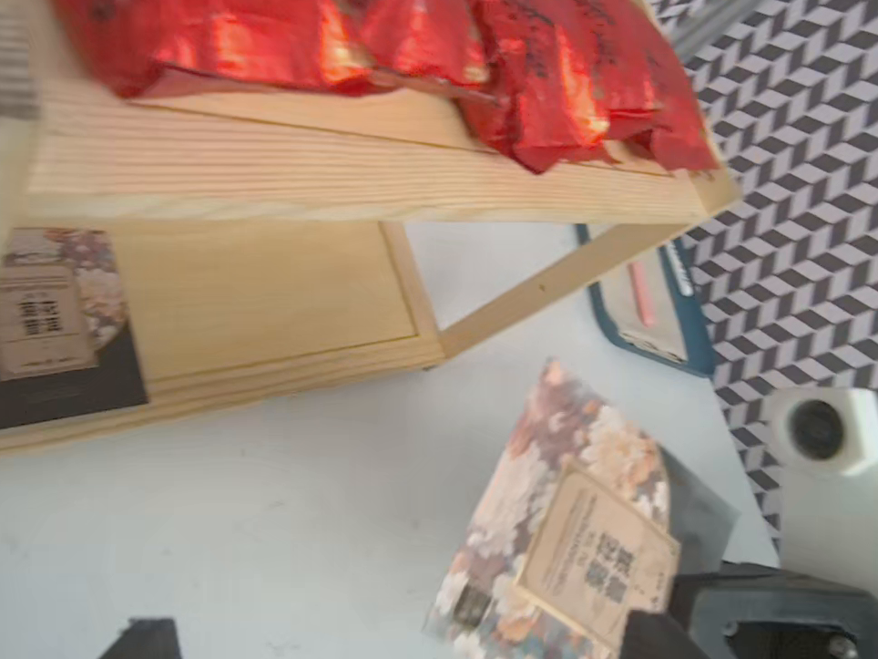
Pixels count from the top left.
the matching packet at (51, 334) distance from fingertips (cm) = 24.6
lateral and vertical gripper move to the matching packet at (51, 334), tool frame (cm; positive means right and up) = -15.1, -6.2
